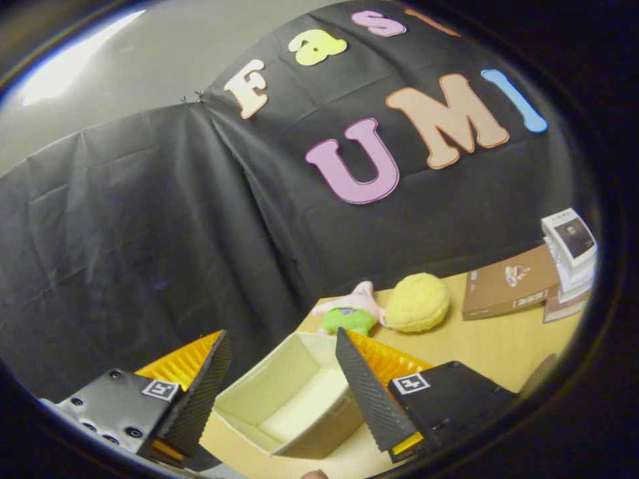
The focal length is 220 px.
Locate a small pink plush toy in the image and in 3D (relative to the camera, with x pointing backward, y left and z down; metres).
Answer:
(349, 311), at (-0.503, -0.077, 0.197)

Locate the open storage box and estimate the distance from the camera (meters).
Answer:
[285, 398], 0.328 meters

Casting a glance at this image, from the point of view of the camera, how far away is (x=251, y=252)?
2.844ft

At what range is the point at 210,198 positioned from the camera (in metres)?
0.822

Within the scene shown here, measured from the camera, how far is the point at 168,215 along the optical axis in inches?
27.00

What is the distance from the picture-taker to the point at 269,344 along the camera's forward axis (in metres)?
0.816

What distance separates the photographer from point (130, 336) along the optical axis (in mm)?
456

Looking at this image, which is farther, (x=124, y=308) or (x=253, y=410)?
(x=124, y=308)

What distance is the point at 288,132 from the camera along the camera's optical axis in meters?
0.785

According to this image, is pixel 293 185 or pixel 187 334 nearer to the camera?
pixel 187 334

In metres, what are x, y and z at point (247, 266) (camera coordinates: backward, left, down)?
(-0.854, 0.294, 0.127)

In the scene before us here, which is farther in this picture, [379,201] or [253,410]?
[379,201]

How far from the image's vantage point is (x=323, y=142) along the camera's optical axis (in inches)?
29.21

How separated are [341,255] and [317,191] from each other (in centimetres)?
30.8

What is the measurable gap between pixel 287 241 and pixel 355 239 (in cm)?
28.7

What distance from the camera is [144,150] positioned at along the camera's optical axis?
0.650 meters

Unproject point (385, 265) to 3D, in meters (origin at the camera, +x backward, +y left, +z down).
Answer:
(-0.813, -0.255, 0.110)

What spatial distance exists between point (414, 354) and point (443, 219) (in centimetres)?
48.7

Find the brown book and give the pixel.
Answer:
(508,283)

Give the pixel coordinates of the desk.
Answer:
(486, 345)

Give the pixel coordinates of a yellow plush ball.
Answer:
[417, 302]

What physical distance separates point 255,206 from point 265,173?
0.566 ft
